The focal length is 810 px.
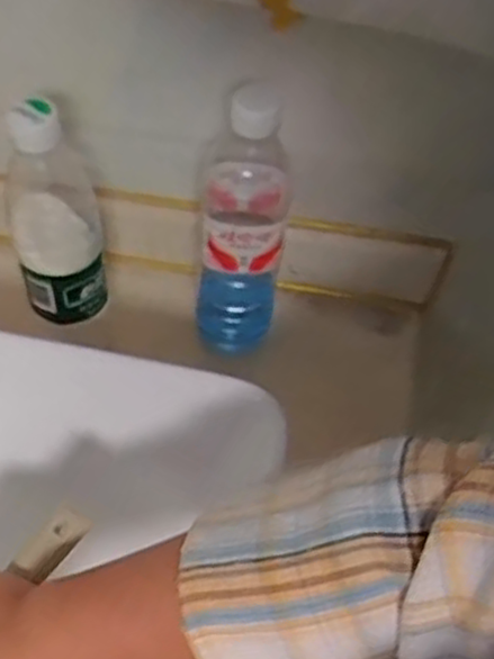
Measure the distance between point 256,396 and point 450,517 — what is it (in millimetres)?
234

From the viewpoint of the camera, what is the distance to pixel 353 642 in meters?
0.316

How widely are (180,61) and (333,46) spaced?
11.1 cm

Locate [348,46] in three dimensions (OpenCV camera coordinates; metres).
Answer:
(0.063, -0.176, 0.573)

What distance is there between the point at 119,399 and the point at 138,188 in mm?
242

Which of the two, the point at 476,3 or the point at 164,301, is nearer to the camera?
the point at 476,3

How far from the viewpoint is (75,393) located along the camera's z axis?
1.803ft

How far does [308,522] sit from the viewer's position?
331 mm

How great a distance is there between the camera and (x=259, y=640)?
32.2 centimetres

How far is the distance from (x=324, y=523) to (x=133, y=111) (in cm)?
43.5

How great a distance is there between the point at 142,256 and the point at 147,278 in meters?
0.021

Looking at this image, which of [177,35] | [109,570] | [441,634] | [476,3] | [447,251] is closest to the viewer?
[441,634]

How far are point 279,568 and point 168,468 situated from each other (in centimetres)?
24.5

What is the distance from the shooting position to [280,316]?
0.725 metres

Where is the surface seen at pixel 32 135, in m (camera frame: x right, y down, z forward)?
(-0.135, -0.118, 0.529)

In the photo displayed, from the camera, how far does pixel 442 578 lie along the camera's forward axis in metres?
0.296

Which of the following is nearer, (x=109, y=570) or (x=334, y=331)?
(x=109, y=570)

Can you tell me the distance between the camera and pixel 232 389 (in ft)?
1.716

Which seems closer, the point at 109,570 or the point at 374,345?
the point at 109,570

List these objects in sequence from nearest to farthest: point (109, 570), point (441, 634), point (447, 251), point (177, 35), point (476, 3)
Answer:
point (441, 634), point (109, 570), point (476, 3), point (177, 35), point (447, 251)

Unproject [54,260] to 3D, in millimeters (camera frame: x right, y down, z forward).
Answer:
(-139, -48, 594)

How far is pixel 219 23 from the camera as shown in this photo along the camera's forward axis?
0.577m

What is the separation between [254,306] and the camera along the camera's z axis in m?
0.657
